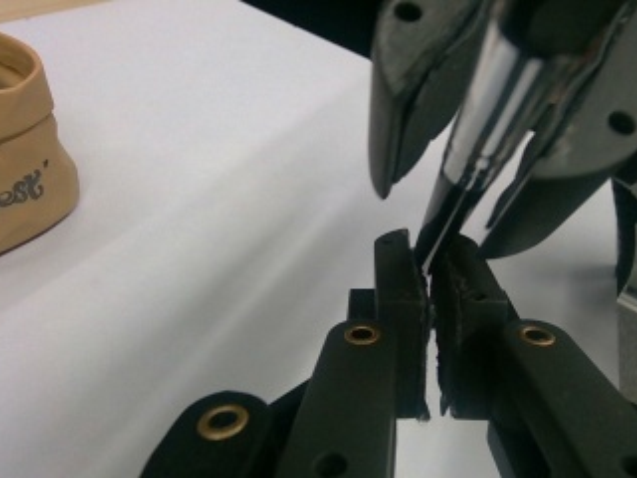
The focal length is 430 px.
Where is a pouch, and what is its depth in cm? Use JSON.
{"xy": [2, 150], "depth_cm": 17.5}
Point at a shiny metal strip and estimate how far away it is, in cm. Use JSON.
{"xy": [460, 190], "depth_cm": 7.8}
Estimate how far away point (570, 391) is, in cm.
6.0
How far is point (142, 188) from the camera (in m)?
0.254
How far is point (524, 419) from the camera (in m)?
0.064
